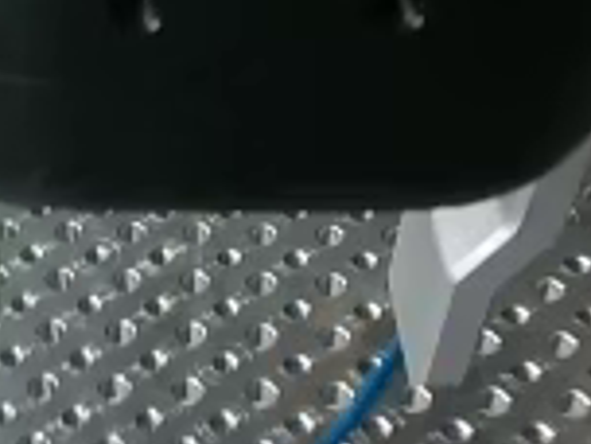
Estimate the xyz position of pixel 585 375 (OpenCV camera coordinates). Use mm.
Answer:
(76, 41, 331)

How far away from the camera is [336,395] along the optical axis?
32.6 cm

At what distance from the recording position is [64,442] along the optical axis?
306 mm

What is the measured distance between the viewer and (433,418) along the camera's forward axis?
318mm

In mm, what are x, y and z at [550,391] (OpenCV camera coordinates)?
(66, 45, 327)

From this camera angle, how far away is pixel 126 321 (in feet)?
1.107

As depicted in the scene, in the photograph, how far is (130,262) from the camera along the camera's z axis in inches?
13.91

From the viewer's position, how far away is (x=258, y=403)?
32.4 cm

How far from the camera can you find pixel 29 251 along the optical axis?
357mm

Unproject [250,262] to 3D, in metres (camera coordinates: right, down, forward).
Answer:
(-0.013, 0.012, 0.356)

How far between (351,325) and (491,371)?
39mm

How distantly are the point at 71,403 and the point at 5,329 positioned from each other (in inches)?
1.35

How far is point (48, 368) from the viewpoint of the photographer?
32.4 centimetres

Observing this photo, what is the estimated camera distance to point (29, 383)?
12.59 inches
